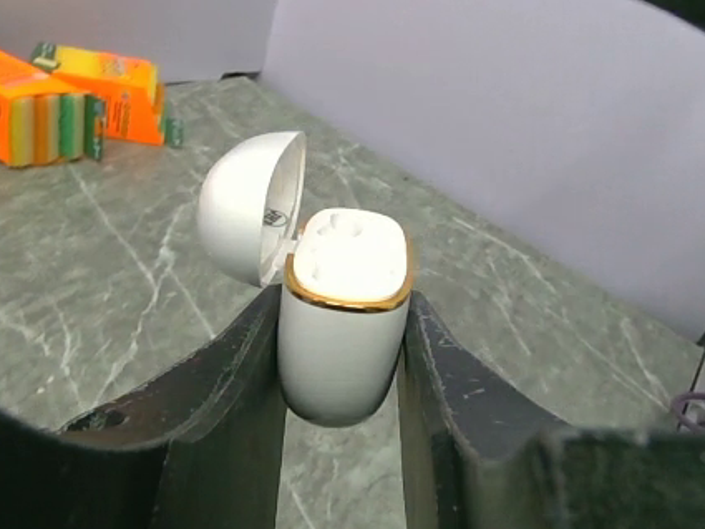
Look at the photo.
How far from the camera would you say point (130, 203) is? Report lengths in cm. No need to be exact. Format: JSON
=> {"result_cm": 62}
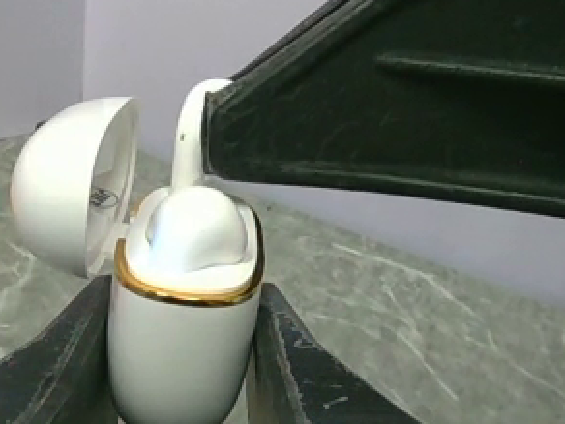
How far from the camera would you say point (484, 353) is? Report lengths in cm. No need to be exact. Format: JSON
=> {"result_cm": 63}
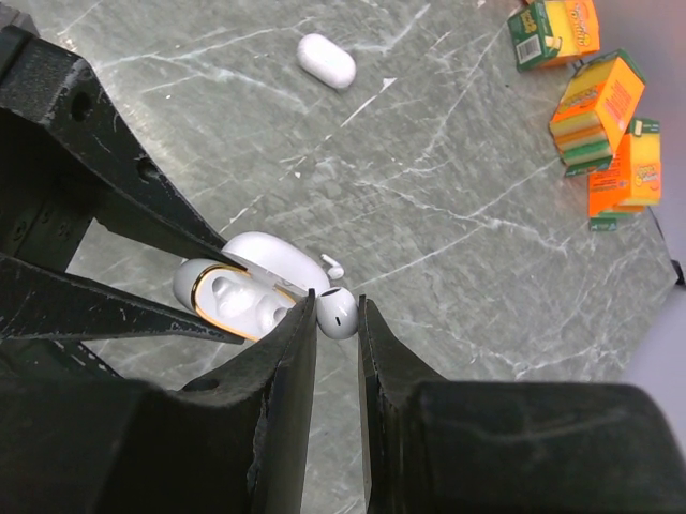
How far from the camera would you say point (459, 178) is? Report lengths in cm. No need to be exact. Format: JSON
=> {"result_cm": 54}
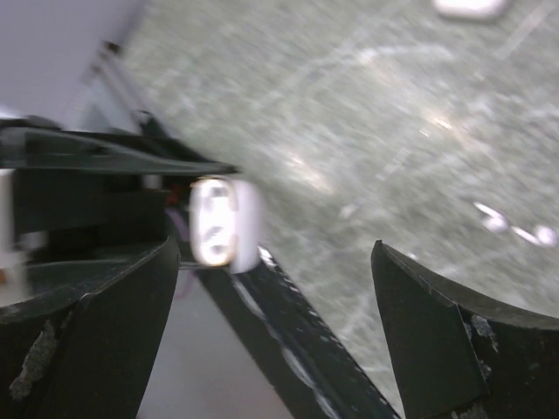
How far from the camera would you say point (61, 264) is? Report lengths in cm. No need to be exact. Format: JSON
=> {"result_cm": 20}
